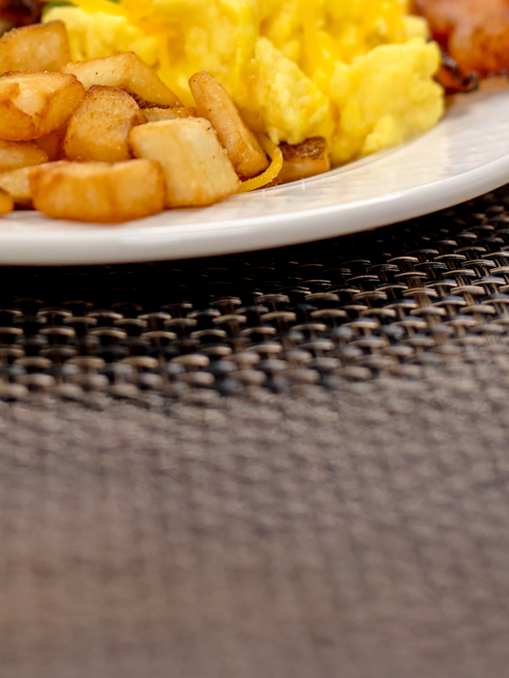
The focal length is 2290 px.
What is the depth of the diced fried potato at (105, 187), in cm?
47.3
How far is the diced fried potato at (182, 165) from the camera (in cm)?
48.4
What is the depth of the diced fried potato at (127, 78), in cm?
51.4
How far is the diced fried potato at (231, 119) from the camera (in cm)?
50.5
